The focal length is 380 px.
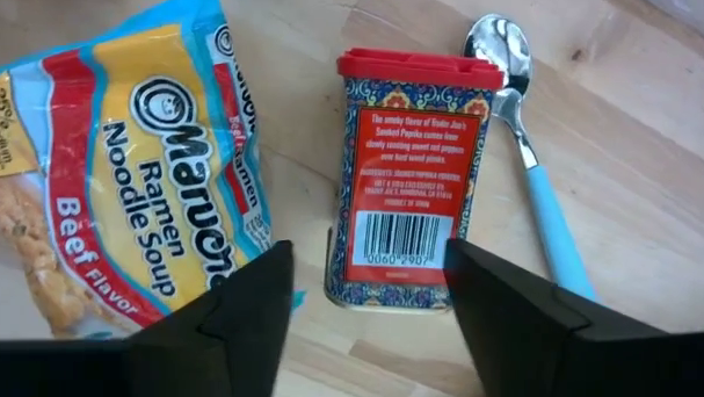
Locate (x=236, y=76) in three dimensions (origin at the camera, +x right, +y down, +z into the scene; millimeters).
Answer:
(-41, -43, 133)

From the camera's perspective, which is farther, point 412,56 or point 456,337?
point 456,337

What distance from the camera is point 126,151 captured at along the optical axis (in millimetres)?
133

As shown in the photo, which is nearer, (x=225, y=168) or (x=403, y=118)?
(x=403, y=118)

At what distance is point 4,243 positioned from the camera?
185 mm

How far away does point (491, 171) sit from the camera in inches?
7.03

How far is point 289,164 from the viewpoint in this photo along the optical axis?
17.5 centimetres

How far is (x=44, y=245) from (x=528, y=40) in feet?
0.683

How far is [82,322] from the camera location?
15.1cm

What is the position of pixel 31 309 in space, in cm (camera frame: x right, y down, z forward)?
(-17.4, 6.0, 19.9)

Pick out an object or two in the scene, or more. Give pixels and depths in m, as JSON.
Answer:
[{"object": "teal-handled spoon", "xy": [519, 129], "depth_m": 0.169}, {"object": "Maruchan beef ramen packet", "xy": [125, 177], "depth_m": 0.134}]

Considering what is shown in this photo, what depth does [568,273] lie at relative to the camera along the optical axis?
0.190 m

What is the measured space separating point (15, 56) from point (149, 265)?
4.24 inches

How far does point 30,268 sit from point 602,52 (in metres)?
0.247

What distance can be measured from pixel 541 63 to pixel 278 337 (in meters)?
0.152

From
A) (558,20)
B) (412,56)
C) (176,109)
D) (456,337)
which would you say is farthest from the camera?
(456,337)

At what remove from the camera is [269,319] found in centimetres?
8.0

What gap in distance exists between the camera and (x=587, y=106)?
0.555ft
